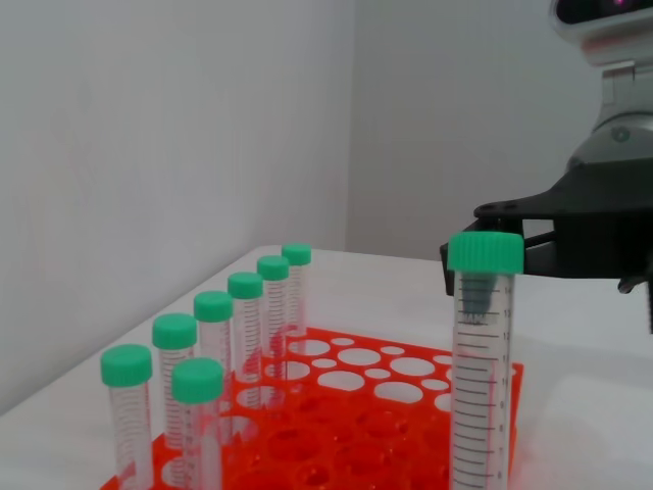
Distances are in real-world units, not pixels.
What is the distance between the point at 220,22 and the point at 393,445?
519mm

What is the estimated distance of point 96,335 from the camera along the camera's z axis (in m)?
0.534

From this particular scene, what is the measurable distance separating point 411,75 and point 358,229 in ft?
0.999

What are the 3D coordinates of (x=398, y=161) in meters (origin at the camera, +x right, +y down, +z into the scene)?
(0.146, -0.160, 1.157)

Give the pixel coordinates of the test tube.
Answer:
[482,348]

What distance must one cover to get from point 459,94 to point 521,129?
0.122 metres

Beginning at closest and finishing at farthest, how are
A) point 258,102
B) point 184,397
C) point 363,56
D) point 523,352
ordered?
point 184,397 < point 523,352 < point 258,102 < point 363,56

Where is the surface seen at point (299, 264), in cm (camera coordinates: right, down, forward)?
(-1.4, 1.2, 42.0)

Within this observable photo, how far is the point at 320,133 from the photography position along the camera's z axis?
1.007 meters

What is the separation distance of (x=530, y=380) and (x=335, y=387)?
18.9 cm

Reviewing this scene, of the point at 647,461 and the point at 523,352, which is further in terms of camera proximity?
the point at 523,352

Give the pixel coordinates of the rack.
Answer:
(358,407)

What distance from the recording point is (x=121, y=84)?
1.764 feet

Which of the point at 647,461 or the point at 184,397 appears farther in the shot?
the point at 647,461

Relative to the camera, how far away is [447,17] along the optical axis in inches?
42.01

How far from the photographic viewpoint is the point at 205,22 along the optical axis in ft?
2.140

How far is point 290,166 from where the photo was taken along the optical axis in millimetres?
901

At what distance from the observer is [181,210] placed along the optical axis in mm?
640

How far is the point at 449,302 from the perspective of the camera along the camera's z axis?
64.2 cm
